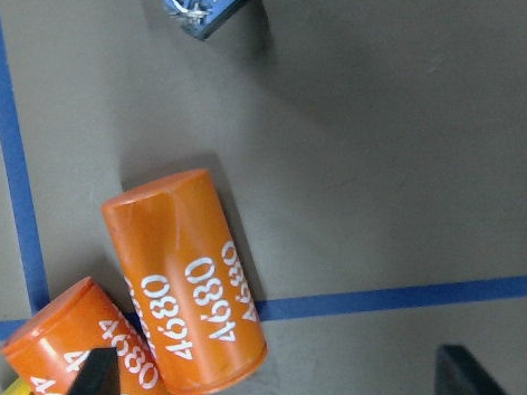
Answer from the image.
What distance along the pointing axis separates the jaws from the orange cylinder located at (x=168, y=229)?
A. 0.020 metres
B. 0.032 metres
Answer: B
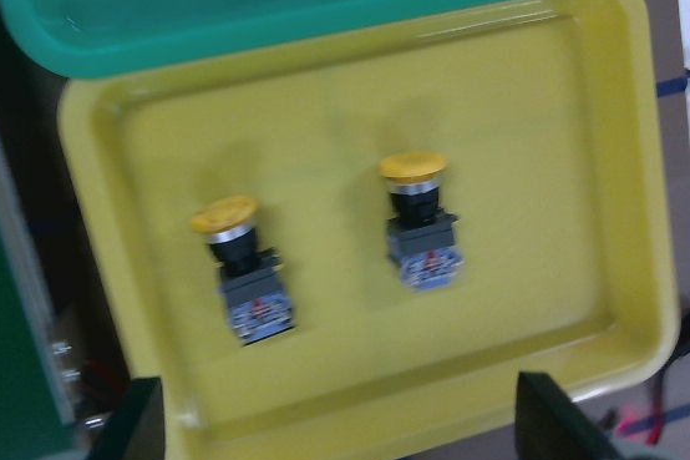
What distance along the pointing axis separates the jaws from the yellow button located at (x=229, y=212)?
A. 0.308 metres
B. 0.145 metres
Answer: B
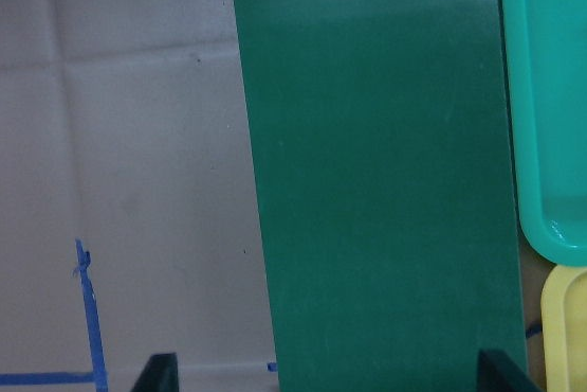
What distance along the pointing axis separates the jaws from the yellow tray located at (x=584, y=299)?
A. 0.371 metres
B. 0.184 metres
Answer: B
